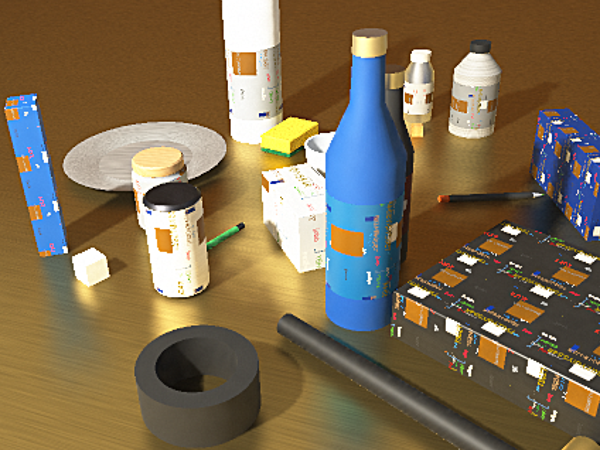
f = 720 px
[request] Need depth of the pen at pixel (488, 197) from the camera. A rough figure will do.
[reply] about 39 inches
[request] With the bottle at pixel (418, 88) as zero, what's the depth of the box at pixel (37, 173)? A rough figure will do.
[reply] about -15 inches
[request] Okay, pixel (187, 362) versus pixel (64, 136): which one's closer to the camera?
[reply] pixel (187, 362)
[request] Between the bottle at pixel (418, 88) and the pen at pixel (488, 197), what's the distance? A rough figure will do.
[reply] about 11 inches
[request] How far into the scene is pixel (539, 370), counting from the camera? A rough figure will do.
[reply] about 25 inches
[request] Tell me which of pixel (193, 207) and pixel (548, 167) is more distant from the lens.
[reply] pixel (548, 167)
